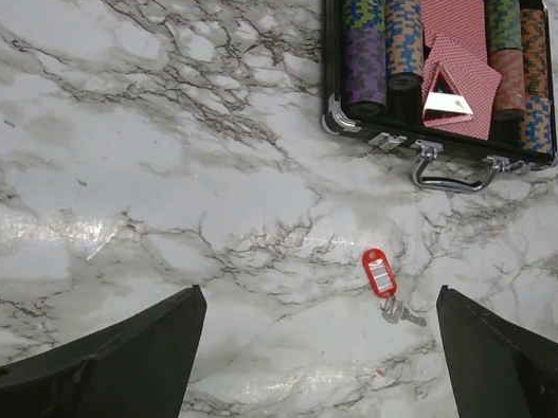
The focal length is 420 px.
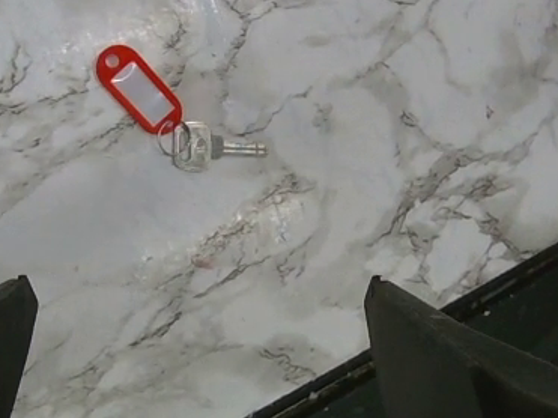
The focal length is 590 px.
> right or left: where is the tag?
left
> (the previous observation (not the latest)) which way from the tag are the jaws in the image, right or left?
left
